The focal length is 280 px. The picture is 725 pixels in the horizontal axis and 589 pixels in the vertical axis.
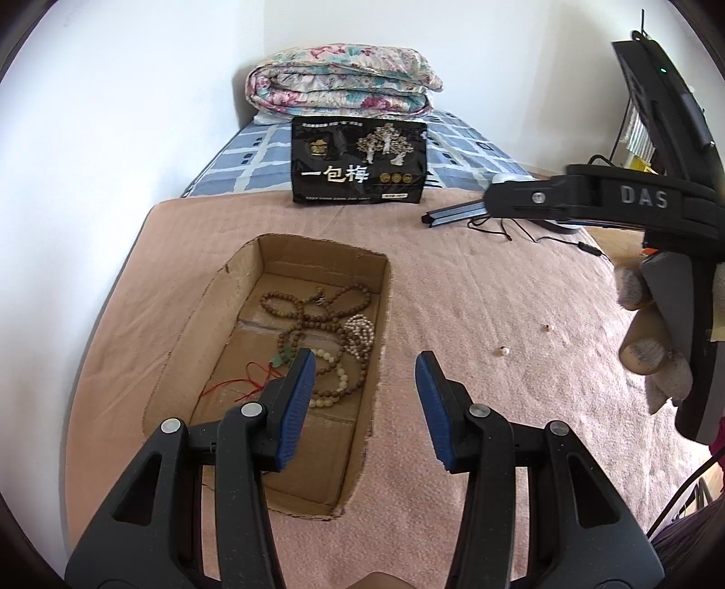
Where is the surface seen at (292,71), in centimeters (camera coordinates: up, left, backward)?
(80.3, 26.2, -79.1)

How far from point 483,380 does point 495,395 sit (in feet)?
0.074

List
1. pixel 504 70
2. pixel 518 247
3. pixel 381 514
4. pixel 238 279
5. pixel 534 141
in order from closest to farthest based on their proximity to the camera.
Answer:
pixel 381 514 → pixel 238 279 → pixel 518 247 → pixel 504 70 → pixel 534 141

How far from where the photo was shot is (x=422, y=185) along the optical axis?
1.630 feet

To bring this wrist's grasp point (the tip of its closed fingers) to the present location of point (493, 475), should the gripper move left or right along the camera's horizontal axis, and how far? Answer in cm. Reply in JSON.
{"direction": "right", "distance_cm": 3.3}

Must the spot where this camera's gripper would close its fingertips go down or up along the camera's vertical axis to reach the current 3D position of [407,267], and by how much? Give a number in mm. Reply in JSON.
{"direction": "up", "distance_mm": 62}

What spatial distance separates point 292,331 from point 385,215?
281mm

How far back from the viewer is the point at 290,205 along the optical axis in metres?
0.488

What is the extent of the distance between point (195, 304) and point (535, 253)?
56.7 centimetres

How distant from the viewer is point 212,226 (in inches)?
17.04

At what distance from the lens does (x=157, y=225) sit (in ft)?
1.374

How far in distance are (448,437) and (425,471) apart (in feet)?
0.636

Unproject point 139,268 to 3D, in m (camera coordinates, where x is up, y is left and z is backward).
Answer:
(0.030, 0.368, -0.351)

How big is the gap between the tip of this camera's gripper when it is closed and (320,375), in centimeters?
15.9

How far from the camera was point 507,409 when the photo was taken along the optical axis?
0.257 m

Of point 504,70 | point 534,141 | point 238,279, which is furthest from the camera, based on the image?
point 534,141

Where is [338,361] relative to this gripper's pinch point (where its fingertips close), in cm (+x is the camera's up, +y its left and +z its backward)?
(-4.1, 2.5, -14.7)

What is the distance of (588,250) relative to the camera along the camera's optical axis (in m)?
0.478

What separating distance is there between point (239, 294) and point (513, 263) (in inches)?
16.57

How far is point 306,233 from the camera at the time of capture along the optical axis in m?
0.437

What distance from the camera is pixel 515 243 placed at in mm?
466

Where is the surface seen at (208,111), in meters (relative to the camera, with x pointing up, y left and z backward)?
(0.528, 0.465, -0.621)

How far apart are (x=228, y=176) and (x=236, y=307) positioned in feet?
1.554

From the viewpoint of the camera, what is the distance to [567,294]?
383 millimetres

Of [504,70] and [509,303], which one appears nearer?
[509,303]

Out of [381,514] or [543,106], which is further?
[543,106]
